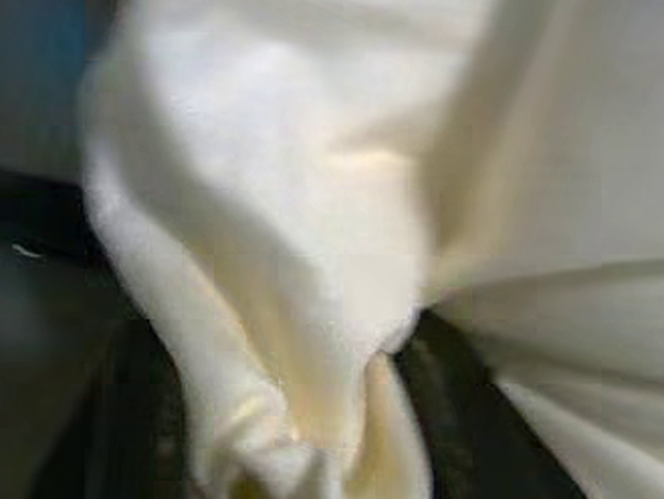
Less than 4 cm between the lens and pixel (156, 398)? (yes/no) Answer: No
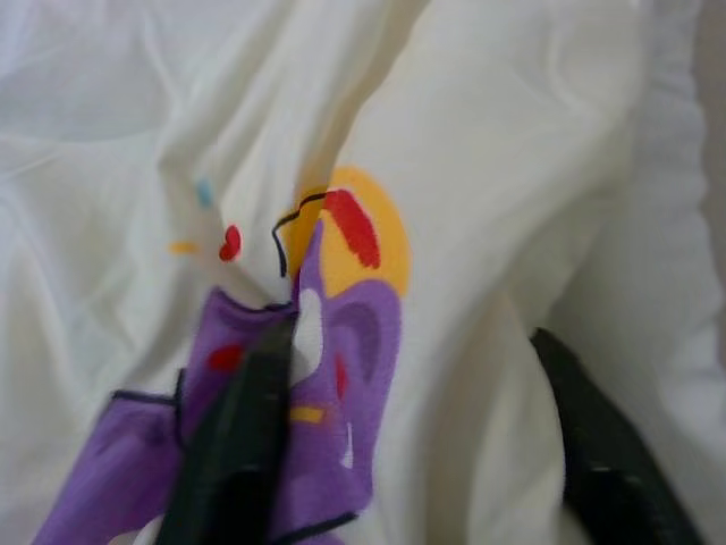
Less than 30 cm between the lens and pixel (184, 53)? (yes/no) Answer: Yes
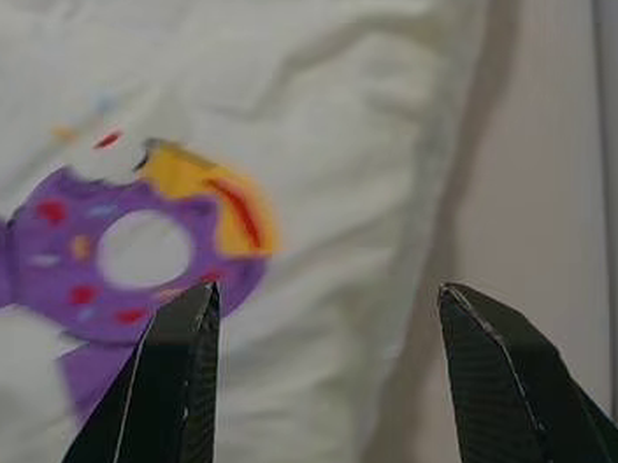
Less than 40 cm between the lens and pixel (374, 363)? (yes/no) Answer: Yes
